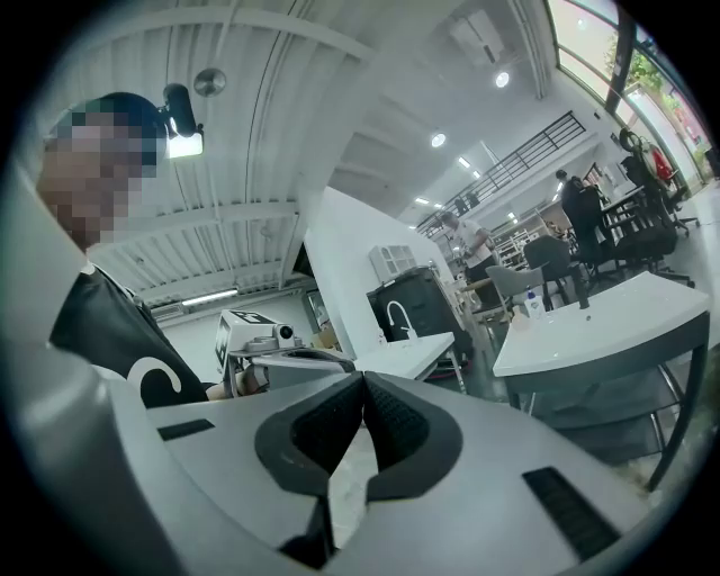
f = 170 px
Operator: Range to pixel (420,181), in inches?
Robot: About 234.4 in from the camera.
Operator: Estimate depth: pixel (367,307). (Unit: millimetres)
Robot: I'd estimate 1650 mm.
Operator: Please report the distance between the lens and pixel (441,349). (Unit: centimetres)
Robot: Somewhere near 88.1 cm.
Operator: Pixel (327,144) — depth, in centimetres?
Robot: Roughly 132.9 cm from the viewpoint.
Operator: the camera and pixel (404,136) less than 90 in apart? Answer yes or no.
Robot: no
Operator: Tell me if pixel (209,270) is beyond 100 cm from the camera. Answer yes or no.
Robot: yes
